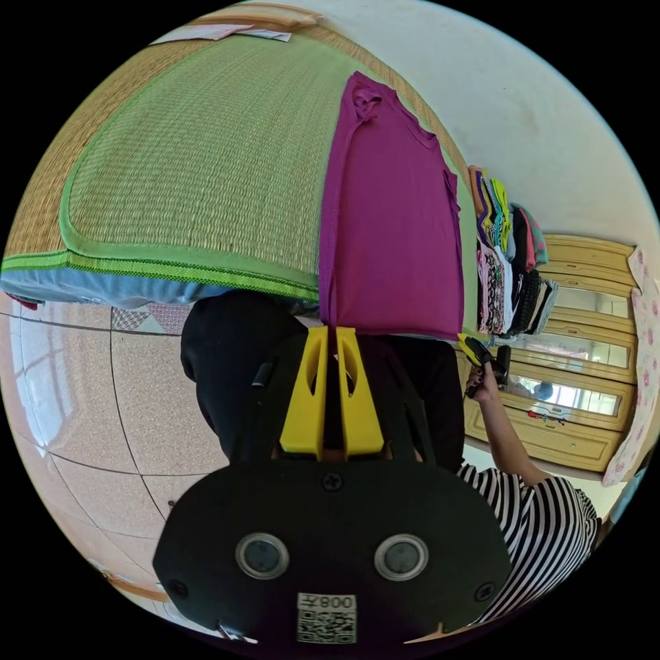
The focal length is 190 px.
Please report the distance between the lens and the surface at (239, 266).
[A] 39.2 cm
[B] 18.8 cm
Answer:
[B] 18.8 cm
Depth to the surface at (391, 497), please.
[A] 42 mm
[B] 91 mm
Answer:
[A] 42 mm
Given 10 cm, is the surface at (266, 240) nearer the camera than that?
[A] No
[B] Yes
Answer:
[A] No
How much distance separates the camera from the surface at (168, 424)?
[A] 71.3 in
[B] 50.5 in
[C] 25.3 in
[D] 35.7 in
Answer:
[C] 25.3 in
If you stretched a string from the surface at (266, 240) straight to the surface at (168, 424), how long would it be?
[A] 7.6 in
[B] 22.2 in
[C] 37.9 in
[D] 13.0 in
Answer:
[C] 37.9 in
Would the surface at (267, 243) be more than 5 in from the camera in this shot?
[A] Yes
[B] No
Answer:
[A] Yes
